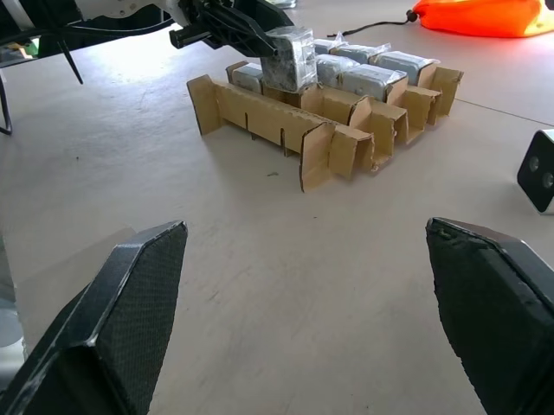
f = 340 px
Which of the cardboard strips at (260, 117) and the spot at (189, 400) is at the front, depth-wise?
spot at (189, 400)
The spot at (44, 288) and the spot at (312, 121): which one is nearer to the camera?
spot at (44, 288)
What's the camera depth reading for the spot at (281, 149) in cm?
29.0
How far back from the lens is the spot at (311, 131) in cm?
22.1
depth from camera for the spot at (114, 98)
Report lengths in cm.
40.6
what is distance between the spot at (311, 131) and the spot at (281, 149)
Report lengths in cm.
7.2
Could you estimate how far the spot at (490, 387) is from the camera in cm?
6.9
